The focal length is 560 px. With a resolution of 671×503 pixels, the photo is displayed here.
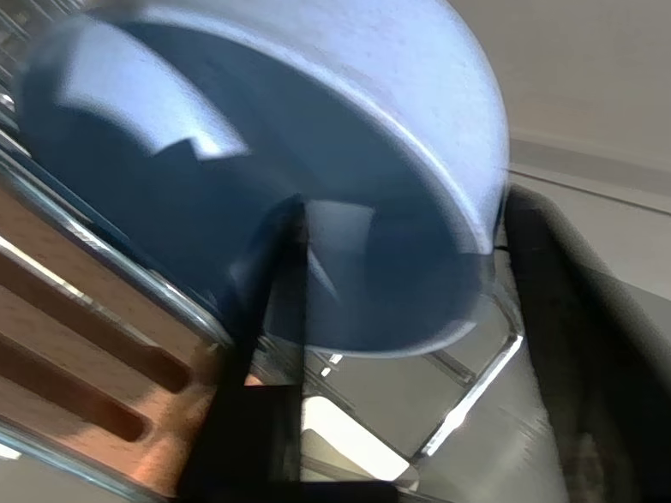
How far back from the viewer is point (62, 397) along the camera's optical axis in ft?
0.45

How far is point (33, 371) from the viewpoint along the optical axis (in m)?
0.13

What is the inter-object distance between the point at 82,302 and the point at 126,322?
1.1cm

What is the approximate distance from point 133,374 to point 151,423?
0.61 inches

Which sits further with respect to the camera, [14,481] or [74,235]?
[14,481]

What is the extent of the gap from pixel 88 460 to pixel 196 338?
0.04 m

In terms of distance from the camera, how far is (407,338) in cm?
13.7

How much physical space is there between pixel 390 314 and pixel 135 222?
6.7 cm

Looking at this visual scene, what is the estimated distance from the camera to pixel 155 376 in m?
0.15

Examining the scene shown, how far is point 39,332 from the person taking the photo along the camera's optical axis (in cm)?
13.0

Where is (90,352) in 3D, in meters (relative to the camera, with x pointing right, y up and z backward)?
(-0.059, -0.024, -0.137)

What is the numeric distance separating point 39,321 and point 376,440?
0.11 metres

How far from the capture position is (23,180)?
121 mm

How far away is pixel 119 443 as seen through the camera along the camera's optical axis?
5.76 inches

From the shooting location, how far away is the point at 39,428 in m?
0.14

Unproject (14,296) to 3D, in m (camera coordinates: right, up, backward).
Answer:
(-0.070, -0.010, -0.125)

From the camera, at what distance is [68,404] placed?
138 mm

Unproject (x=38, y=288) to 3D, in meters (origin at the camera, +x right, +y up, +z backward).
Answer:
(-0.066, -0.008, -0.127)

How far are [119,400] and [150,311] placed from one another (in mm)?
24
